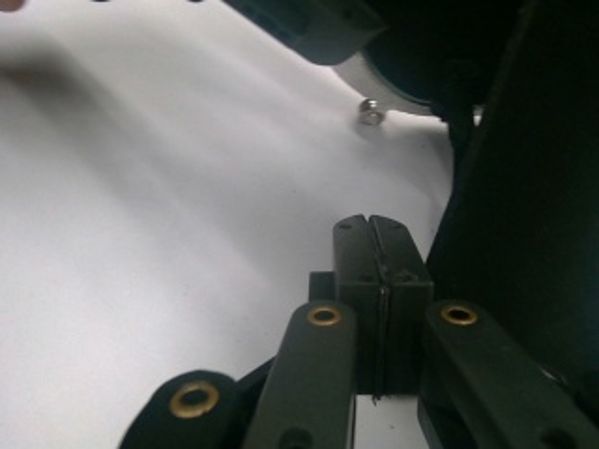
Q: Nearer to camera: the surface at (x=328, y=348), or the stand @ (x=583, y=169)?
A: The surface at (x=328, y=348).
Q: Nearer to camera: the surface at (x=577, y=38), or the surface at (x=326, y=333)?
A: The surface at (x=326, y=333).
Q: Nearer to camera: the surface at (x=395, y=251), or the surface at (x=219, y=189)?
A: The surface at (x=395, y=251).
Q: Nearer to camera: the surface at (x=251, y=73), or the surface at (x=405, y=375)?
A: The surface at (x=405, y=375).
Q: What's the straight distance from the surface at (x=577, y=38) over to the stand @ (x=583, y=169)? In inches, please.
A: 1.2 inches.
Q: Determine the distance from the surface at (x=405, y=375) to the surface at (x=328, y=348). In inches, please.
A: 1.0 inches.
Q: distance the surface at (x=326, y=333) and the surface at (x=251, y=73)
In inches, please.
A: 6.1 inches.
